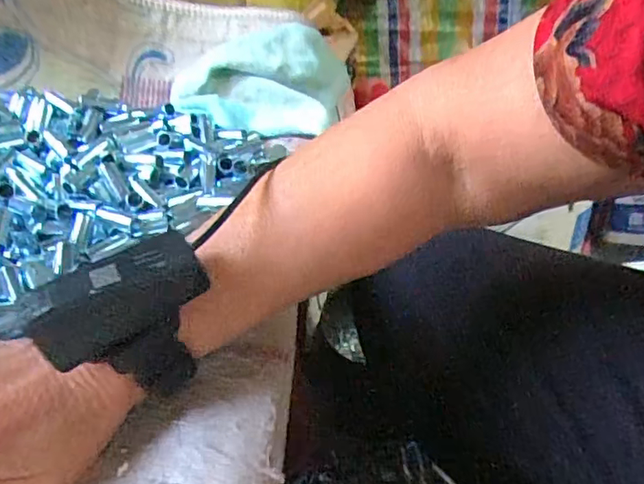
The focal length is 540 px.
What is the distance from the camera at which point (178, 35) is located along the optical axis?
23.63 inches

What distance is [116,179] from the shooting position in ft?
1.419

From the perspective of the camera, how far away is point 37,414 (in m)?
0.218

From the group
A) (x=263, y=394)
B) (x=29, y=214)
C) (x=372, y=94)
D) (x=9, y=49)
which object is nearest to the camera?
(x=263, y=394)

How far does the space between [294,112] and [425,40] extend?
89.1 cm

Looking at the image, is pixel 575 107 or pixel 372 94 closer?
pixel 575 107

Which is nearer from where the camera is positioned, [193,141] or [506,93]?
[506,93]

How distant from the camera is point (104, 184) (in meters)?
0.429

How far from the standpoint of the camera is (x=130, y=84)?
595mm

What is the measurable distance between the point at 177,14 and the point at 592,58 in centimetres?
51.6

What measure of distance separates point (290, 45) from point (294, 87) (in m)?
0.046

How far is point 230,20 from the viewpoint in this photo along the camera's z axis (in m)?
0.608

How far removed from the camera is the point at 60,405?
224 millimetres

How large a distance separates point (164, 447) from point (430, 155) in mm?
185

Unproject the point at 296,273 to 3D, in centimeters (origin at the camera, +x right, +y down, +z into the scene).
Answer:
(-1.2, 1.6, 26.4)

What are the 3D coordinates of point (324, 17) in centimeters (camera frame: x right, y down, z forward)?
(0.5, -42.5, 101.7)

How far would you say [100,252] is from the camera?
0.389m

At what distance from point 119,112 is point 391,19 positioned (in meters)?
0.914

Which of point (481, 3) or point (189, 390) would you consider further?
point (481, 3)

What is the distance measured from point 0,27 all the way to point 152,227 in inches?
11.30

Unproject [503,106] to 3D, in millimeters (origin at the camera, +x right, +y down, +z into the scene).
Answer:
(79, -59, 234)

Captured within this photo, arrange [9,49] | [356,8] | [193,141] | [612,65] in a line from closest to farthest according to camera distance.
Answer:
[612,65] < [193,141] < [9,49] < [356,8]

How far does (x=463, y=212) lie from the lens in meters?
0.285
